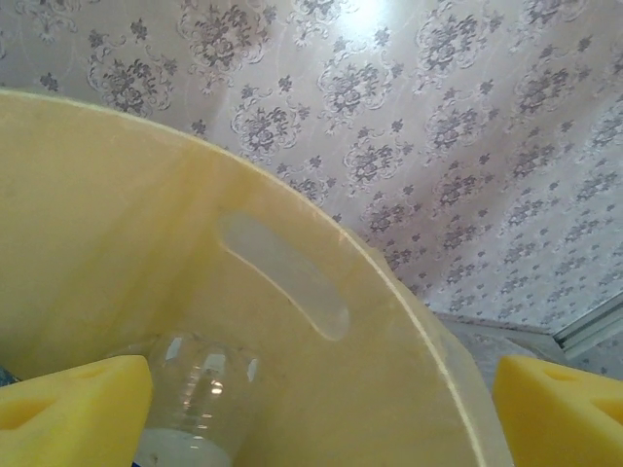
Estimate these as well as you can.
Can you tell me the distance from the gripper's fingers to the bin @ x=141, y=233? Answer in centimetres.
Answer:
14.4 centimeters
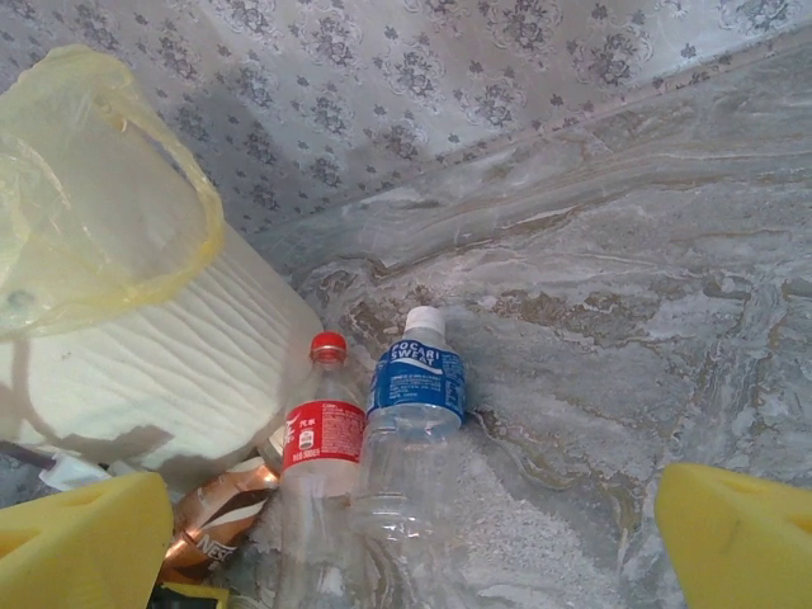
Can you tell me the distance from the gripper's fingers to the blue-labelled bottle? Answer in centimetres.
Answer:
22.1 centimeters
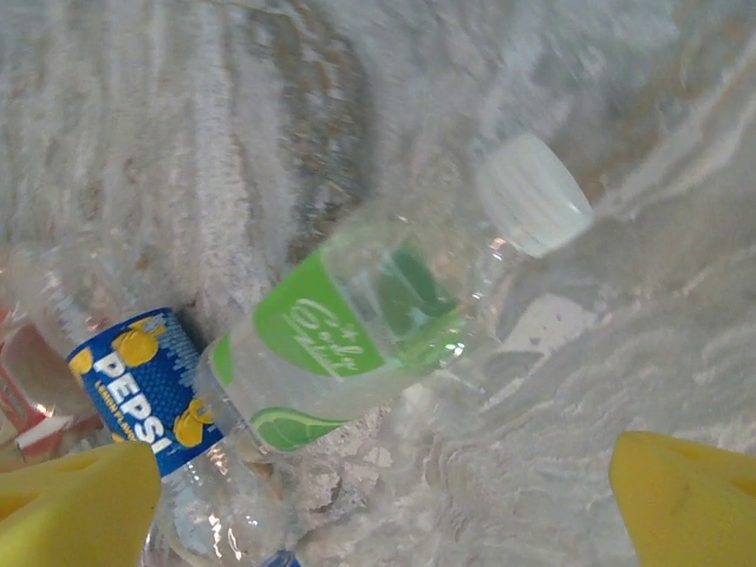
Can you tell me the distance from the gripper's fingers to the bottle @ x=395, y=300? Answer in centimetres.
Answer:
5.2 centimeters
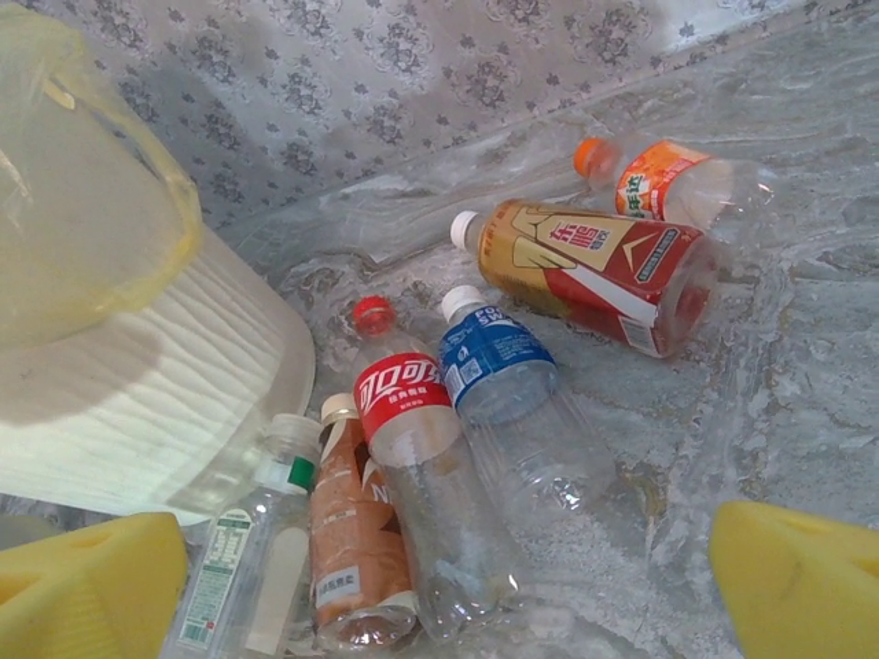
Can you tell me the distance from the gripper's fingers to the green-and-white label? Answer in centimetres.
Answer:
29.0 centimeters
